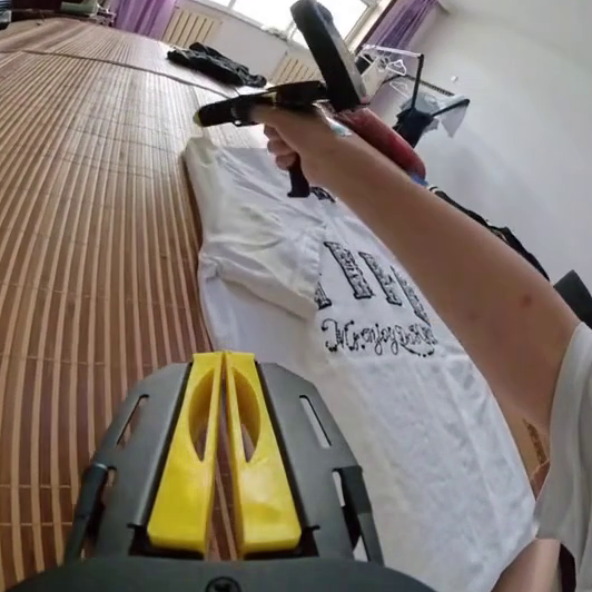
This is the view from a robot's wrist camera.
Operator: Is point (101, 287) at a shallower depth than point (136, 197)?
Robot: Yes.
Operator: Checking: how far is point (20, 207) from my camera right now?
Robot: Point (20, 207) sits about 33.2 cm away.
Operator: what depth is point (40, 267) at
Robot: I'd estimate 30.3 cm.
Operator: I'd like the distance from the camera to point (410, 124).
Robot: Around 444.7 cm.
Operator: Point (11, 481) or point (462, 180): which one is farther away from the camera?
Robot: That's point (462, 180).
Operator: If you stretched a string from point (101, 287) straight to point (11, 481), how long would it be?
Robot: 25.2 cm
